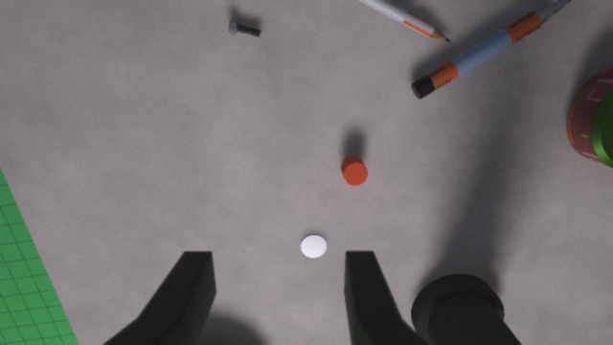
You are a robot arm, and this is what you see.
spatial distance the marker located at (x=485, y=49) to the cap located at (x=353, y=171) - 13.7 centimeters
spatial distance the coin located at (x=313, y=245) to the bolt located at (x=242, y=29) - 19.9 centimeters
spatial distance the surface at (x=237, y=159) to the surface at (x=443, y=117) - 18.2 centimeters
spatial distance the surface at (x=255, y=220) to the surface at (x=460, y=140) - 19.7 centimeters
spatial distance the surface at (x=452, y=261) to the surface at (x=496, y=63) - 18.8 centimeters
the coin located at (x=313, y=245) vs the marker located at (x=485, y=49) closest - The marker
